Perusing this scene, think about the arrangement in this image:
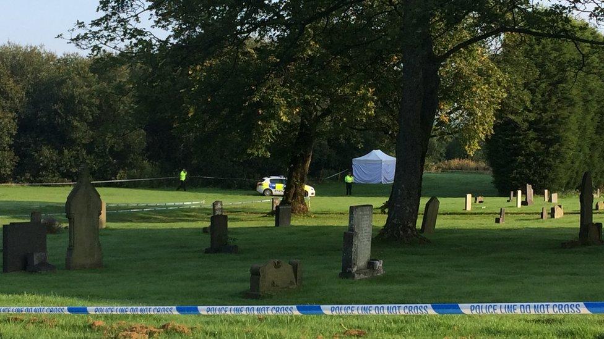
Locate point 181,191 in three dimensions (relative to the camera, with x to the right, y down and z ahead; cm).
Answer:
(-997, 179, 6262)

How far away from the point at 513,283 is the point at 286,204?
23.0m

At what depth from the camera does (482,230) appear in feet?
85.5

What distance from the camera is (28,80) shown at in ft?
226

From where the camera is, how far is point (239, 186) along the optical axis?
6738cm

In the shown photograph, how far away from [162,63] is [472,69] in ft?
54.8

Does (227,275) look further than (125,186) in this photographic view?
No

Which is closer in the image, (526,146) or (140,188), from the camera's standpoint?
(526,146)

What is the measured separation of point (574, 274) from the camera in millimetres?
13625

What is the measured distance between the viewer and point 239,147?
3206 centimetres

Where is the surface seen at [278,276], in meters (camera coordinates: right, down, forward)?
(-0.35, 1.62, 11.46)

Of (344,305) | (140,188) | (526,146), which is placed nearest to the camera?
(344,305)

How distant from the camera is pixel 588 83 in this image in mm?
52688

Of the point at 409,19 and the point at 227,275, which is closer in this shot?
the point at 227,275

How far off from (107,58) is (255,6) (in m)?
5.56

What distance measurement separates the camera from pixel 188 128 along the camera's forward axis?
2777 cm

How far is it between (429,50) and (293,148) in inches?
591

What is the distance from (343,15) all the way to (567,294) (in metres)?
16.6

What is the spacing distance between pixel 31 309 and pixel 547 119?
46209 mm

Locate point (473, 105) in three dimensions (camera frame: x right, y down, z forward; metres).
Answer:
(7.57, -2.81, 33.34)

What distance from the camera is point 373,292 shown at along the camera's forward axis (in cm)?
1137

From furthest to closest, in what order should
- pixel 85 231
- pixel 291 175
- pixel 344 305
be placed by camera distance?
pixel 291 175 > pixel 85 231 > pixel 344 305

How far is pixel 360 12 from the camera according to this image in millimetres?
25781
